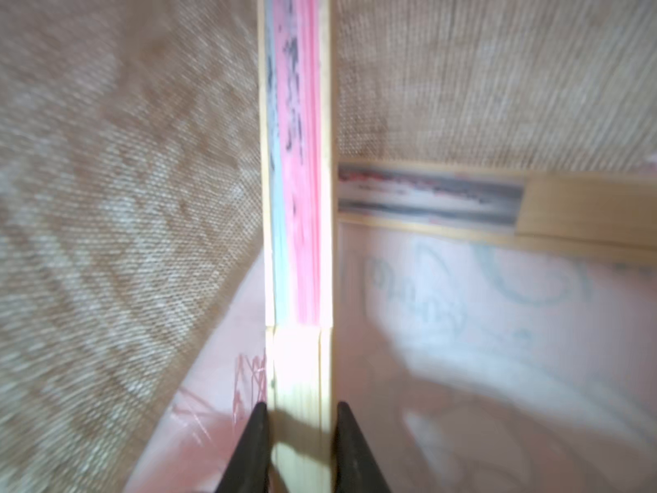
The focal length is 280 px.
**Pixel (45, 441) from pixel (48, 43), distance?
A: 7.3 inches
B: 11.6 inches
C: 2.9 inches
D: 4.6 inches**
D

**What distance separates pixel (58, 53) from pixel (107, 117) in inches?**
0.7 inches

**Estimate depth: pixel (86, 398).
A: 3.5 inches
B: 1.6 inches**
A

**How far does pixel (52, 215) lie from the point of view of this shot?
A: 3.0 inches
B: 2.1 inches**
A

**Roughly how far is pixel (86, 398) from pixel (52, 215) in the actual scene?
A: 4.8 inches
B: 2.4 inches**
B

